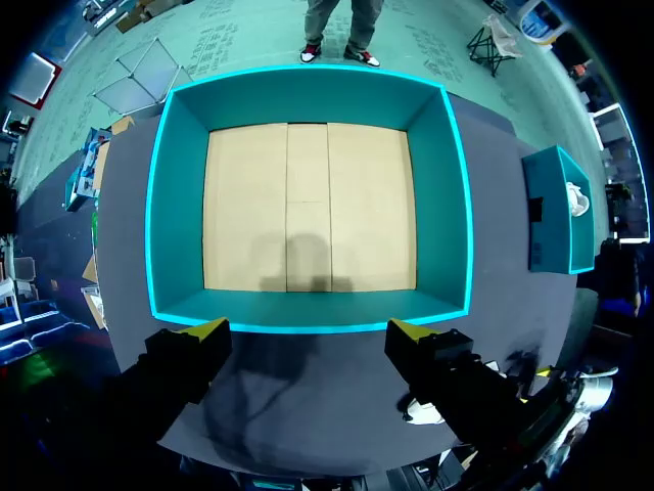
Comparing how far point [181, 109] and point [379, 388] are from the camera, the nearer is point [181, 109].
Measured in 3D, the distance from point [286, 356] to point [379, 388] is 20 cm.
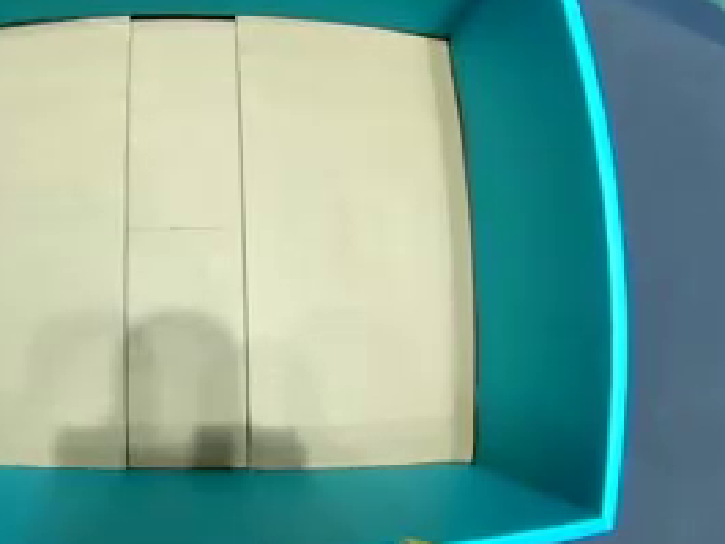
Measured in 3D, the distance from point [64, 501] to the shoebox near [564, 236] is 27 cm.
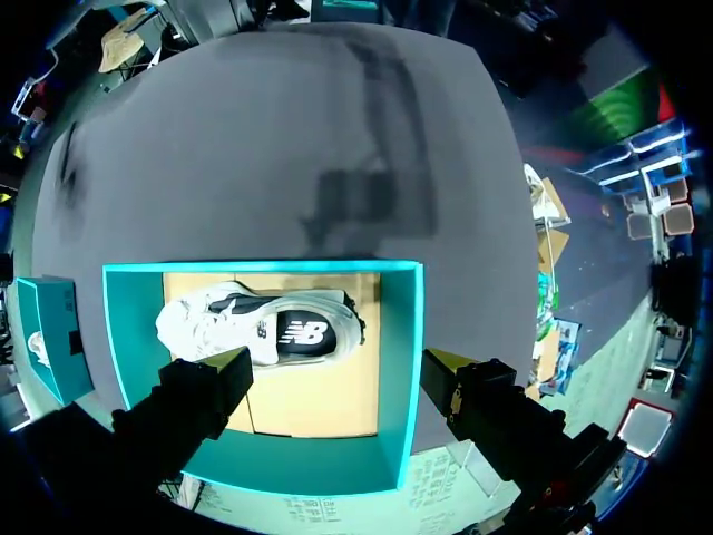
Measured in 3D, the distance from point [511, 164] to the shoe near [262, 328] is 53 cm.
